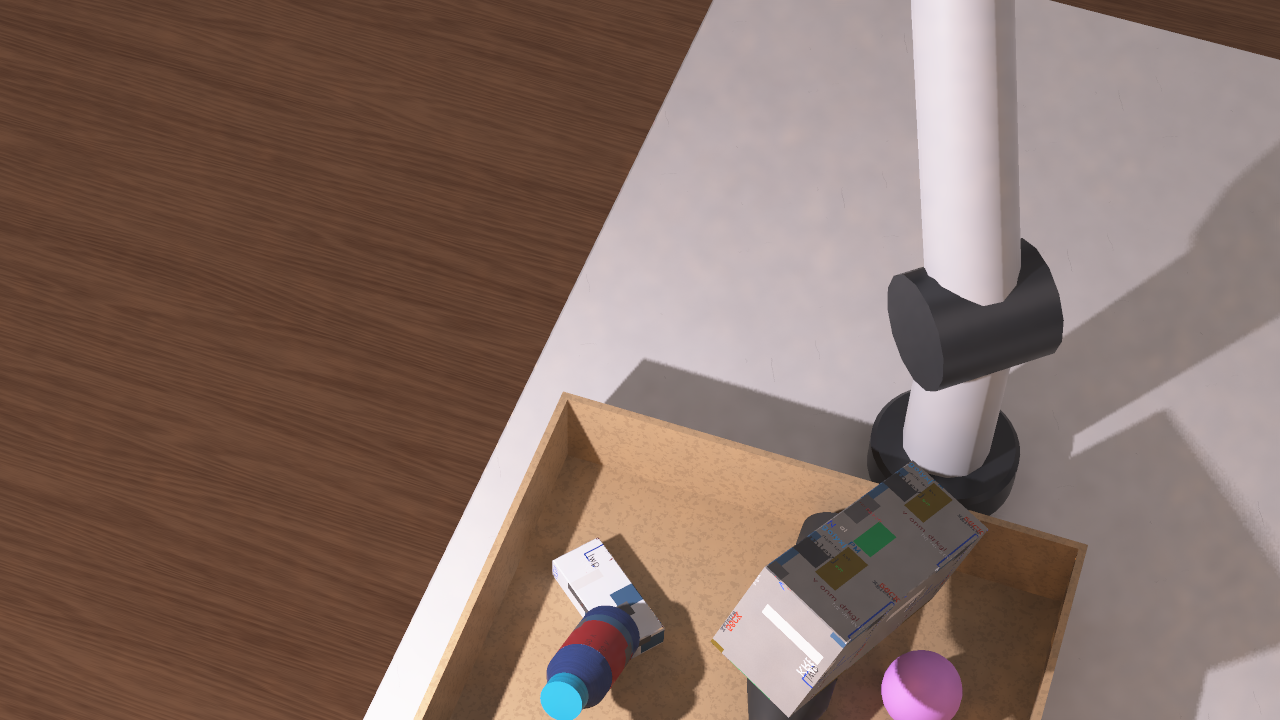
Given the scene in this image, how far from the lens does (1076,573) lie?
1665 mm

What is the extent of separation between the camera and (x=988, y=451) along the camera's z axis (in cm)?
177.0

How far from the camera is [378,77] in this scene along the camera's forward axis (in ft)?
10.599

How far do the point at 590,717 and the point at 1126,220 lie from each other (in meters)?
0.652

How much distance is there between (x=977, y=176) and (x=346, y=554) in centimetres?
137.0

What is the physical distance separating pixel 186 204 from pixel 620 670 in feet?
5.312

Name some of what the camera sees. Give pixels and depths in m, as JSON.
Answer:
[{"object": "box", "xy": [847, 587], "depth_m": 1.522}]

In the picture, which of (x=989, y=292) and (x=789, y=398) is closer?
(x=989, y=292)

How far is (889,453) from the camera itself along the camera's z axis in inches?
69.83

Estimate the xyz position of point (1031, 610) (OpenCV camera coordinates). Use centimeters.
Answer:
(28.8, 18.5, 173.0)

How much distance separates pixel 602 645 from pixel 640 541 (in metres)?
0.157

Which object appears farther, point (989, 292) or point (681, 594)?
point (681, 594)

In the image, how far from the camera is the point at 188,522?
9.115 feet

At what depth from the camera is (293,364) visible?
2925 mm

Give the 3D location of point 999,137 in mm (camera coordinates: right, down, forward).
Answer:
(237, -147, 1550)

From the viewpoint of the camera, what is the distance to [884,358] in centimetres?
187.3

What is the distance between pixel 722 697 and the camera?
5.508 ft

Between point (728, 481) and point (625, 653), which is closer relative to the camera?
point (625, 653)
